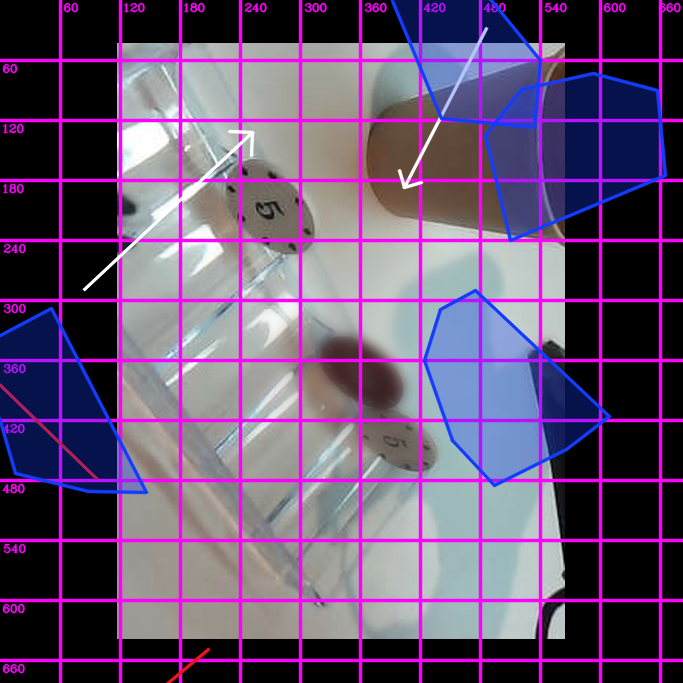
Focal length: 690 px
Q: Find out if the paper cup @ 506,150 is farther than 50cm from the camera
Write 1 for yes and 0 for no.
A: 0
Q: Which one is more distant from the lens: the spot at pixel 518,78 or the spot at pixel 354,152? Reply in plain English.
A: Ranking the spot at pixel 518,78 and the spot at pixel 354,152 by depth, the farther comes out as the spot at pixel 354,152.
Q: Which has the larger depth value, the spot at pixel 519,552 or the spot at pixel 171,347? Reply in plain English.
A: Between the spot at pixel 519,552 and the spot at pixel 171,347, the one lying at greater depth is the spot at pixel 519,552.
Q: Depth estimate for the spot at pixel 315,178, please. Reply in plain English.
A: The spot at pixel 315,178 has a depth from the camera of 27.9cm.
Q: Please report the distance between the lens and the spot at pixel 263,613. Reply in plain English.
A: The z-distance from the camera to the spot at pixel 263,613 is 29.6cm.
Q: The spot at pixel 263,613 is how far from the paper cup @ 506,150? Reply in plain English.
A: As the crow flies, the paper cup @ 506,150 to the spot at pixel 263,613 is 20.7cm.
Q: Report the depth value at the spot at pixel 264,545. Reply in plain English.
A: The spot at pixel 264,545 appears at a camera distance of 28.3cm.
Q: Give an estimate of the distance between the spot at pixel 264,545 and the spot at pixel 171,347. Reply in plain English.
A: In the real scene, the spot at pixel 264,545 and the spot at pixel 171,347 are separated by 9.0cm, point to point.
